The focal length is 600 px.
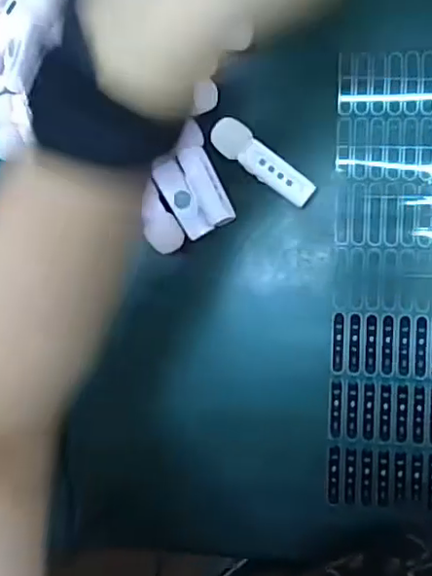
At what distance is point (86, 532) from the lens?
351 millimetres

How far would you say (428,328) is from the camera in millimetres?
324

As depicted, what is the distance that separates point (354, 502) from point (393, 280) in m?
0.12

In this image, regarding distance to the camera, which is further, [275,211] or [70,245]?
[275,211]

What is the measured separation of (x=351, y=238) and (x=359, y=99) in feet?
0.25

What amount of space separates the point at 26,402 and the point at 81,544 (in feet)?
0.49

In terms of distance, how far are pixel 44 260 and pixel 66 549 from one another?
0.20 m

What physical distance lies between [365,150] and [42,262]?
0.624 ft

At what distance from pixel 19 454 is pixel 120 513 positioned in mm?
137

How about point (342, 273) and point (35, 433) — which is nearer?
point (35, 433)

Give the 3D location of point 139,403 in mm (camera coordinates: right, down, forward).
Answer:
(-43, 66, 360)

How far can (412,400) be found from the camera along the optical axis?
327mm

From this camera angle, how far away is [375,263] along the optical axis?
0.33 meters

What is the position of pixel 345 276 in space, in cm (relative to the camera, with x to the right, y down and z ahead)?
(7.3, -0.7, 33.2)

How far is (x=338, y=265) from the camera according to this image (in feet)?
1.09

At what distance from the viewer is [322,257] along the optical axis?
33.5cm

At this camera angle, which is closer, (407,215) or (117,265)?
(117,265)

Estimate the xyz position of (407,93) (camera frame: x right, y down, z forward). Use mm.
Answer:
(105, -107, 319)

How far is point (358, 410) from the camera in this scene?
333mm

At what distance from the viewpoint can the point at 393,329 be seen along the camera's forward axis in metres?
0.33

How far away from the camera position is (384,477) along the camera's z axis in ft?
1.09
